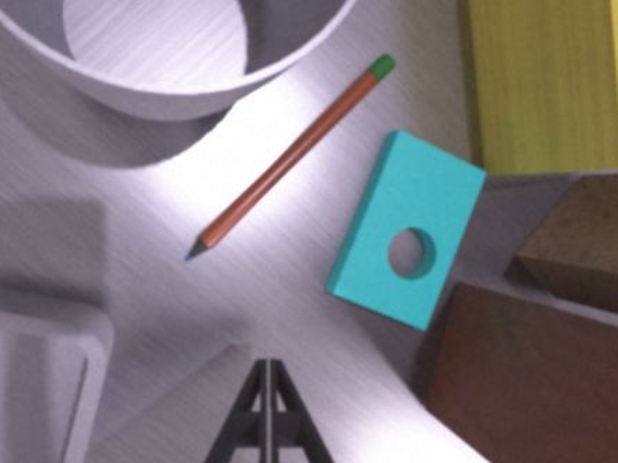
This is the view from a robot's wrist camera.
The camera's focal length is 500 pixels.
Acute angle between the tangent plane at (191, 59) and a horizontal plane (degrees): 0
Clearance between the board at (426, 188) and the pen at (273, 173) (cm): 2
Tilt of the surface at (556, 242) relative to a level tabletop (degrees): 90
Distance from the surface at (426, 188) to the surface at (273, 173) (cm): 6
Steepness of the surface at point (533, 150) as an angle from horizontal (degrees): 90
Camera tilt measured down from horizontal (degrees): 72
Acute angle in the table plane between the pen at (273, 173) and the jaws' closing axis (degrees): 44
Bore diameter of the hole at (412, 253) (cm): 2
